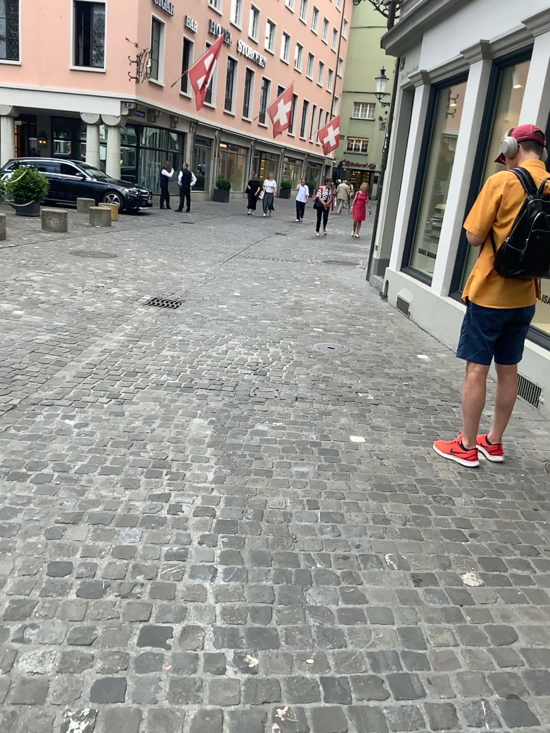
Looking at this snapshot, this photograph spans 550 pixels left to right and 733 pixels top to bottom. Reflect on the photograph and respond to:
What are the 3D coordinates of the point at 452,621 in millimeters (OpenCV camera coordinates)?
(590, 868, 2016)

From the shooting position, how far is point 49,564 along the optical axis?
84.1 inches

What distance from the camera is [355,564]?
229 centimetres

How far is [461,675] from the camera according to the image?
5.88 ft

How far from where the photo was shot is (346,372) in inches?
182

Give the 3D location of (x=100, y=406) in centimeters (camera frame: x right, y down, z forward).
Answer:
(-103, 29, 362)

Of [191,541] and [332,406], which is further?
[332,406]

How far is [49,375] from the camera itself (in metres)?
4.08

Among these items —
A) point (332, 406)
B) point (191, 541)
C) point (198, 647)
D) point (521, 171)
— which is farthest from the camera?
point (332, 406)

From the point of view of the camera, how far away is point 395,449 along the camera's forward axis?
10.9 feet

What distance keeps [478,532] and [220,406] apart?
5.78 ft

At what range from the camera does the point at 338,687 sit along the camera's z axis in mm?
1718

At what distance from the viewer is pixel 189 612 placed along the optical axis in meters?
1.97

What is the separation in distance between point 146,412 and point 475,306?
1936mm

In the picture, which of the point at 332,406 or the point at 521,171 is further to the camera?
the point at 332,406

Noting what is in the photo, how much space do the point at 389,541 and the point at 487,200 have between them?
166 cm

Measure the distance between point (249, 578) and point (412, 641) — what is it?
588 mm

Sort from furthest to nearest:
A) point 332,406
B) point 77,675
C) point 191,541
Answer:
point 332,406 → point 191,541 → point 77,675

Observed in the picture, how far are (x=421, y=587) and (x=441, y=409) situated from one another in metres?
1.99

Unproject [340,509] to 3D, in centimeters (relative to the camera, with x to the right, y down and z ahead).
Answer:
(29, 66, 267)

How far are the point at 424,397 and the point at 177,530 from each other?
7.59ft

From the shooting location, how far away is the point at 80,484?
8.87ft
